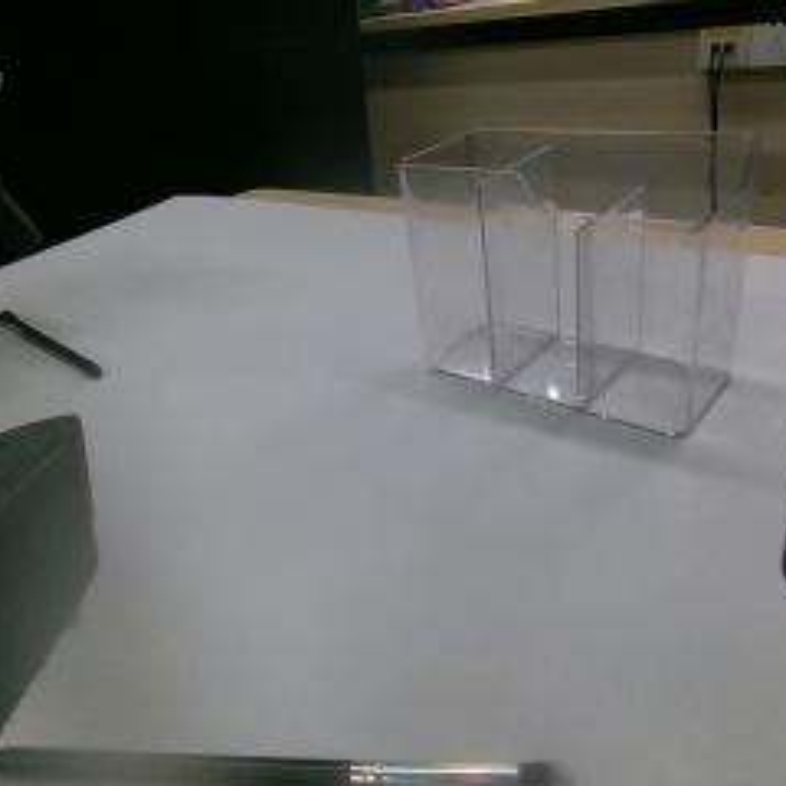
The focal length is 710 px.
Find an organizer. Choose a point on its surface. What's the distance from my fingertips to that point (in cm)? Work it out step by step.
Where the fingertips would meet: at (428, 432), depth ≈ 11.2 cm
Organizer: at (578, 227), depth ≈ 25.6 cm
Ahead = object depth − fingertip depth = 25.6 − 11.2 = 14.4 cm
Right of the fingertips ≈ 6.5 cm
Down from the fingertips ≈ -6.5 cm
Total distance = √(ahead² + right² + down²) = √(14.4² + 6.5² + (-6.5)²) = 17.1 cm
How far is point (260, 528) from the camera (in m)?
0.27
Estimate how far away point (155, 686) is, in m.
0.21
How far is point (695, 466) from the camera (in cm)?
25.8
